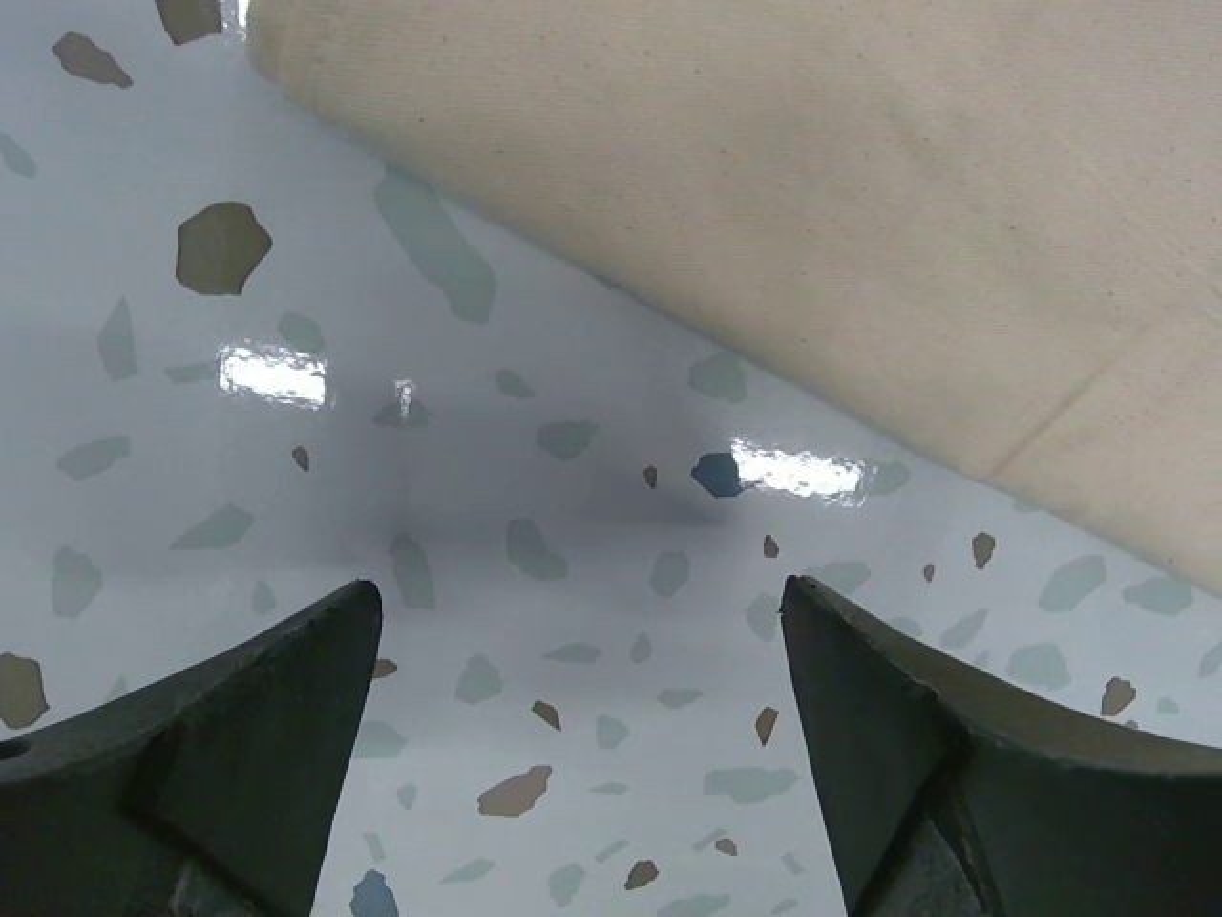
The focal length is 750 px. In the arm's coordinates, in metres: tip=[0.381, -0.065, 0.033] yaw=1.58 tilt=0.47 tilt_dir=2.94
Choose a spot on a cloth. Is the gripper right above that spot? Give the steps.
Cloth: pixel (940, 209)
Going straight down, the gripper lands at: (576, 542)
Error right in the image ≈ 0.073 m
Error up in the image ≈ 0.071 m
Image right, in the arm's axes = (cos(yaw), sin(yaw)) = (cos(1.58), sin(1.58)) = (-0.009, 1.000)
Image up, in the arm's axes = (-sin(yaw), cos(yaw)) = (-1.000, -0.009)
Move = error right × image right + error up × image up = 0.073 × (-0.009, 1.000) + 0.071 × (-1.000, -0.009) = (-0.072, 0.072) m
Goal = tip + move = (0.381, -0.065) + (-0.072, 0.072) = (0.309, 0.007) m
Length of the move = √((-0.072)² + 0.072²) = 0.102 m
Lined up (within 0.02 m)? 0.102 ≥ 0.02, so no
